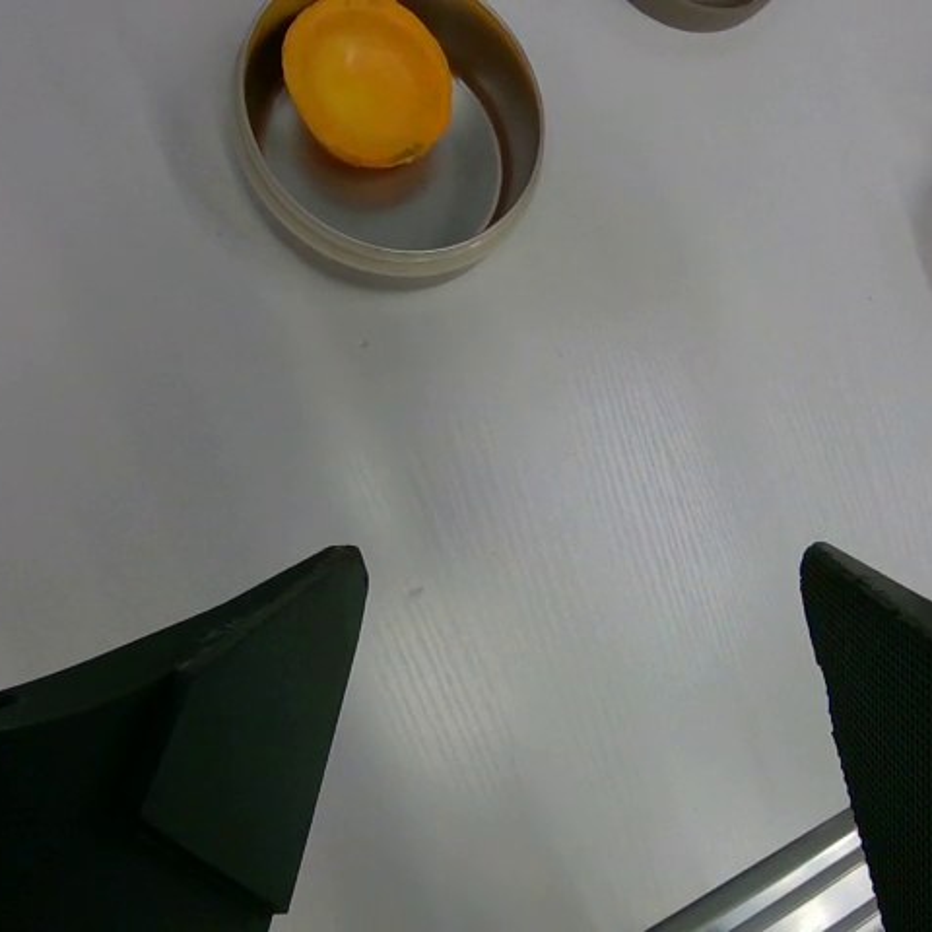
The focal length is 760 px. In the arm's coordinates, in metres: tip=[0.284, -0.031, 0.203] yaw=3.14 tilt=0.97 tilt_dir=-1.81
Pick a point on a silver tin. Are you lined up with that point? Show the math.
Silver tin: pixel (503, 136)
Going straight down, the gripper lands at: (444, 537)
Offset right in the image ≈ 0.023 m
Offset up in the image ≈ 0.173 m
Image right, in the arm's axes = (cos(yaw), sin(yaw)) = (cos(3.14), sin(3.14)) = (-1.000, 0.002)
Image up, in the arm's axes = (-sin(yaw), cos(yaw)) = (-0.002, -1.000)
Move = offset right × image right + offset up × image up = 0.023 × (-1.000, 0.002) + 0.173 × (-0.002, -1.000) = (-0.023, -0.173) m
Target = tip + move = (0.284, -0.031) + (-0.023, -0.173) = (0.261, -0.204) m
Distance to move = √((-0.023)² + (-0.173)²) = 0.175 m
Lined up (within 0.02 m)? 0.175 ≥ 0.02, so no
